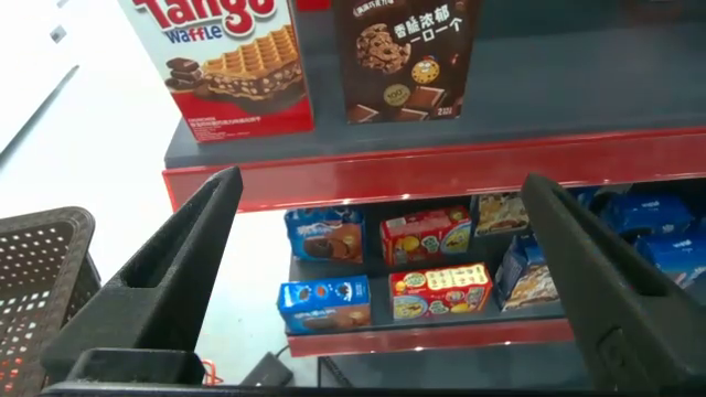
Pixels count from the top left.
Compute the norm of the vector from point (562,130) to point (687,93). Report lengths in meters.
Approximately 0.121 m.
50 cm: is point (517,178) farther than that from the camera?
No.
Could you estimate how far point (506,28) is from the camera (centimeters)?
Approximately 37.2 cm.
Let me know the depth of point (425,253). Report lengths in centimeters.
Approximately 65.7 cm.
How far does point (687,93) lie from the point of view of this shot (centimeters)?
Approximately 29.2 cm.
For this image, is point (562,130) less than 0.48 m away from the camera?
Yes.
